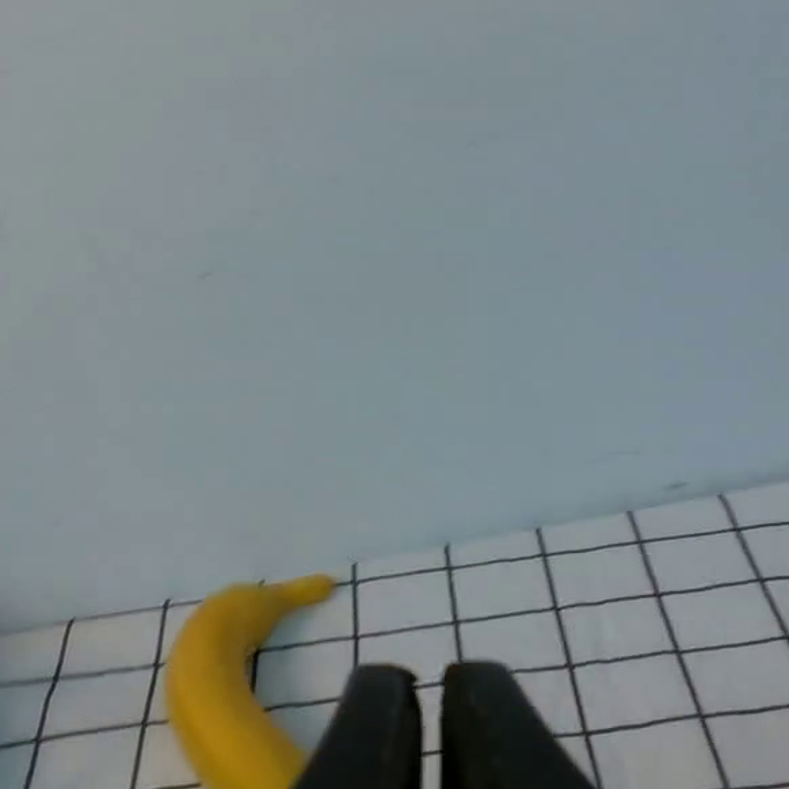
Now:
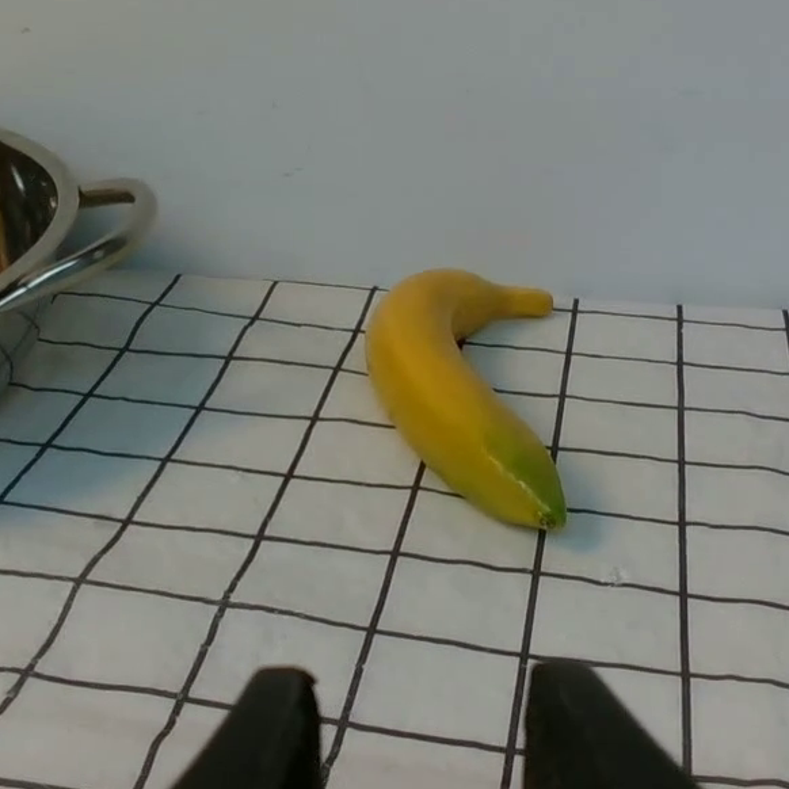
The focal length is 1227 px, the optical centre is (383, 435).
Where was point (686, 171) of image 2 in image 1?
[416, 445]
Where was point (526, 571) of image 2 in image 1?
out of view
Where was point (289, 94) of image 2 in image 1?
[36, 467]
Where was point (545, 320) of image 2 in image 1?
[329, 601]
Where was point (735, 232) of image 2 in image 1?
[474, 482]
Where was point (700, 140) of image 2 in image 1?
[420, 419]
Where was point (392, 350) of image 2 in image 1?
[188, 715]
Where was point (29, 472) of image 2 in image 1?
out of view
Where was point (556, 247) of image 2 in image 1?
[321, 530]
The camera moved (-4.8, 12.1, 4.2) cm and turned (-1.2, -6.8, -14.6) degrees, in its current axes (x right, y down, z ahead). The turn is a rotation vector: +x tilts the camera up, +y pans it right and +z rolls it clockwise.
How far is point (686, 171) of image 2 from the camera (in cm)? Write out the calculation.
Same point in image 1: (416, 445)
Lens distortion: small
Corrected for the turn = (416, 445) rotated by (1.2, 6.8, 14.6) degrees = (561, 446)
Disparity in y = 446 - 171 = 275 px
Pixels from centre = 446 - 435 = 11 px
Depth = (focal length * move down - pixels from centre * move ahead) / disparity = (1227 * 12.1 - 11 * 4.2) / 275 = (14846.7 - 46.2) / 275 = 14800.5 / 275 = 53.8 cm
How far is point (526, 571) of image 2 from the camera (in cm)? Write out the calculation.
Same point in image 1: out of view, so can't triangulate
Estimated depth ~ 41.0 cm
